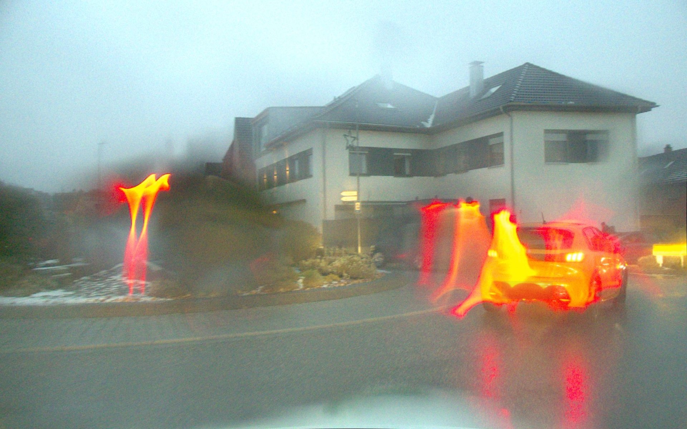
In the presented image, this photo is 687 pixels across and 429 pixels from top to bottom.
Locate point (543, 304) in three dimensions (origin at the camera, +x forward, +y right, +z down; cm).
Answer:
(824, 278, 126)

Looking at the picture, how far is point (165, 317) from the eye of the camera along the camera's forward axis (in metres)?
8.59

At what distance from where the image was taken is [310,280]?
11.5 metres

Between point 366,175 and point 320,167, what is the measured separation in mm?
3044

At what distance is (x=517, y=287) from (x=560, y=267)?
671 mm

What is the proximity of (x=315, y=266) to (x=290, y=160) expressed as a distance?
2681 cm

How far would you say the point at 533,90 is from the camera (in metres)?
30.7

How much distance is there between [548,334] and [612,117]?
26836mm

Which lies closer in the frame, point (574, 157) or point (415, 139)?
point (574, 157)

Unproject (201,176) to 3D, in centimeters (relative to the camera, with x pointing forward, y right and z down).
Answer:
(5913, -1507, -340)

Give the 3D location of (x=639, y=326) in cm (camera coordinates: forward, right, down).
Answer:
(792, 399, 151)

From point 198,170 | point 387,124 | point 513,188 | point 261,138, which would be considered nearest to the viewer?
point 513,188

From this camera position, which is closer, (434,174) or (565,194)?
(565,194)

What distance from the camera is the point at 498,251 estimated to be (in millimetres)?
8680

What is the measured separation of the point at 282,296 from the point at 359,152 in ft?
84.8

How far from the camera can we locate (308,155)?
36.6m

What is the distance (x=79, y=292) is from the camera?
385 inches

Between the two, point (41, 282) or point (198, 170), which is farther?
point (198, 170)

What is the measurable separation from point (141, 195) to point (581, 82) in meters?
26.2

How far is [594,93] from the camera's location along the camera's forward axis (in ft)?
104

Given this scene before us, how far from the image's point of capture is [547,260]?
828cm

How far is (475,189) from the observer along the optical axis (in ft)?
109

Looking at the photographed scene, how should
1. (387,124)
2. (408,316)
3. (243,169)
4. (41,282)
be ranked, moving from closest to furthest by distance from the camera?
1. (408,316)
2. (41,282)
3. (387,124)
4. (243,169)
